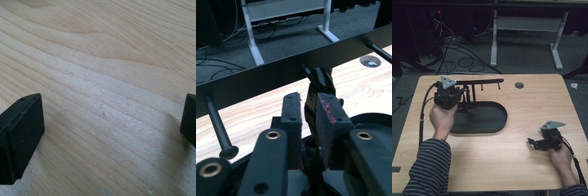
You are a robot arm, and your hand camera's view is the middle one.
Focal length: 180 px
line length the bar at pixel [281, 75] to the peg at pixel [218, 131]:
0.059 m
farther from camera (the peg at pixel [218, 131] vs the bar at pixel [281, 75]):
the bar
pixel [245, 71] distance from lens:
0.106 m
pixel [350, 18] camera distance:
1.938 m
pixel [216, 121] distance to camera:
0.090 m
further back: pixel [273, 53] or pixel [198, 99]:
pixel [273, 53]
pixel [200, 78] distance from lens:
1.340 m
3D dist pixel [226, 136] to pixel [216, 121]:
0.020 m
